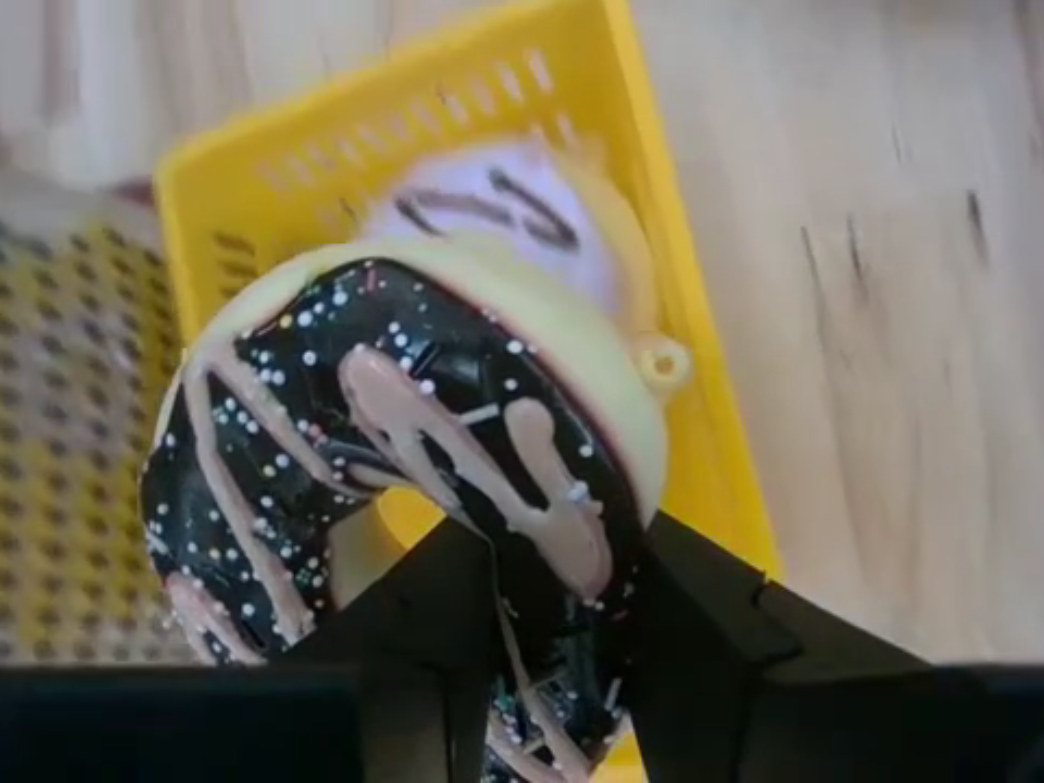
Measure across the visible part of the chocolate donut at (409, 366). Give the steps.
True span ≈ 6.4 cm
Opposite edges: (175, 381), (630, 573)
Apparent span = √((630 - 175)² + (573 - 381)²) = 494 px
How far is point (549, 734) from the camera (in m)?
0.088
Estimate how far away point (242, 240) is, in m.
0.180
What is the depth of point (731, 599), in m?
0.069
